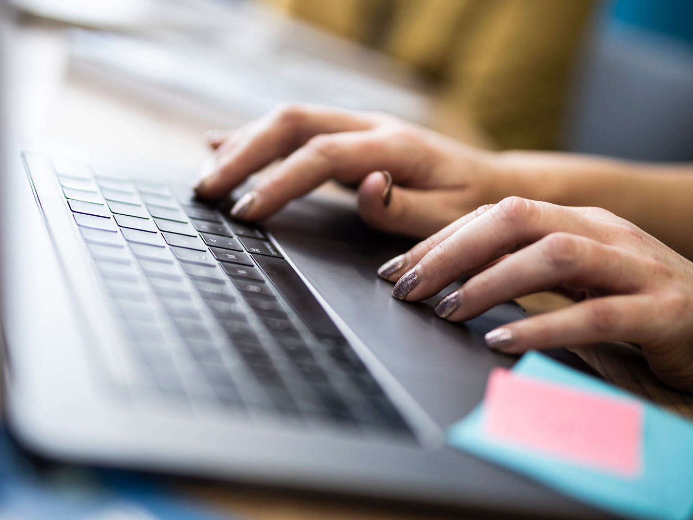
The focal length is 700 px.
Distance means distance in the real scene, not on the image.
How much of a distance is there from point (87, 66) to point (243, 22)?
0.55 metres

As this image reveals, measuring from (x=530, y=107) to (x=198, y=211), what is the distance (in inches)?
46.7

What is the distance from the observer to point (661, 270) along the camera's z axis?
0.43 meters

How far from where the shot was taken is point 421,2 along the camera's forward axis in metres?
1.70

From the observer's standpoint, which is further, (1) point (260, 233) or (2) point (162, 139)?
(2) point (162, 139)

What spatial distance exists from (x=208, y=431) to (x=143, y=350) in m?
0.05

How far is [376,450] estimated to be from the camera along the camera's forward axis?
0.28 metres

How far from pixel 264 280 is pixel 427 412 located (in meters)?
0.14

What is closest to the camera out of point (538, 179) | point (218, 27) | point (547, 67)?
point (538, 179)

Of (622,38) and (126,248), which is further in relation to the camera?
(622,38)

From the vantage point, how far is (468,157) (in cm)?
63

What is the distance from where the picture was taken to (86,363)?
0.91 ft

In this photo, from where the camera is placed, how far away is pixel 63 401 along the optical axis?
0.25 m

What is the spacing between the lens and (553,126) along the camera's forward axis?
1.58 metres

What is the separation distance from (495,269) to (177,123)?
497 mm

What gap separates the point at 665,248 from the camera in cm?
46

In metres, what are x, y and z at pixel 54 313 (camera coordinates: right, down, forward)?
(-0.13, 0.02, 0.30)

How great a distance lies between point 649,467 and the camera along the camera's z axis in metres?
0.31

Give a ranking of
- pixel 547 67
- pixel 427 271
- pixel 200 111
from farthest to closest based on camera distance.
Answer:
pixel 547 67 > pixel 200 111 > pixel 427 271

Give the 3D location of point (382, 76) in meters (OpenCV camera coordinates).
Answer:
(0.07, -0.34, 1.29)

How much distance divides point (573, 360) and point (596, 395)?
0.09 m

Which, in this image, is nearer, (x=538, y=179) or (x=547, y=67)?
(x=538, y=179)

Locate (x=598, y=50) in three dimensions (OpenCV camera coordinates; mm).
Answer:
(589, -493, 1681)
